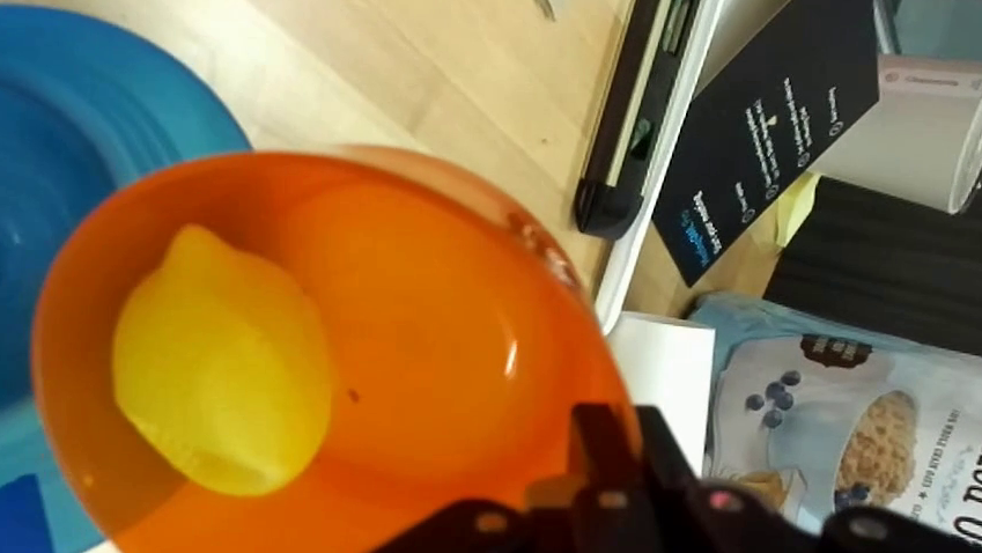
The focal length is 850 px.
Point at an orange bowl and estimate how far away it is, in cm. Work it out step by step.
Position in the image: (426, 264)
Opposite edges: (60, 462), (554, 244)
Apparent size = √((554 − 60)² + (462 − 244)²) = 540 px
True size ≈ 11.2 cm
Distance = focal length × true size / apparent size = 850 × 11.2 / 540 = 17.6 cm
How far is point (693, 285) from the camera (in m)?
0.570
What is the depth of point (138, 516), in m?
0.189
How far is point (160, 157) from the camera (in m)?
0.222
